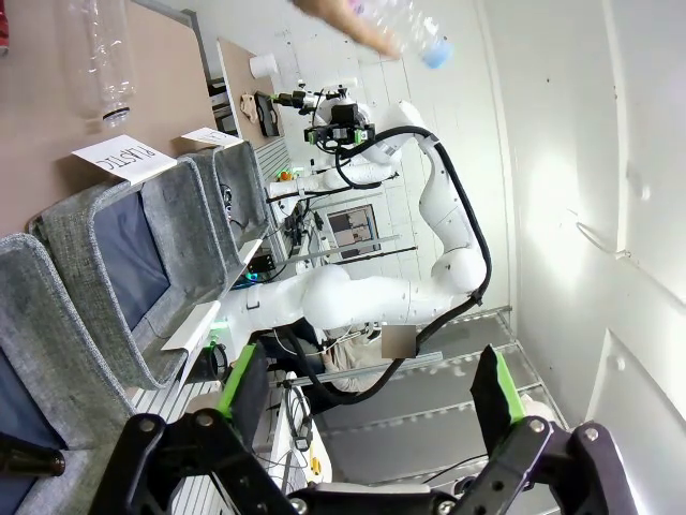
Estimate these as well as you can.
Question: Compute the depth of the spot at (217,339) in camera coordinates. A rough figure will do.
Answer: 90 cm.

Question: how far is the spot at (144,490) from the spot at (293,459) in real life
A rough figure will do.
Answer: 115 cm.

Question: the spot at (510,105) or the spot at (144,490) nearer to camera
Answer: The spot at (144,490).

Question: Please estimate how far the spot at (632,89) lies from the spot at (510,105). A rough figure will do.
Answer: 161 cm.

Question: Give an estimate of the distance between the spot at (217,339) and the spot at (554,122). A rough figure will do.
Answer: 261 cm.

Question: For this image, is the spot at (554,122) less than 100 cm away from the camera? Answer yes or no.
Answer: No.

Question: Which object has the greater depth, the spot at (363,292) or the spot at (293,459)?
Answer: The spot at (293,459).

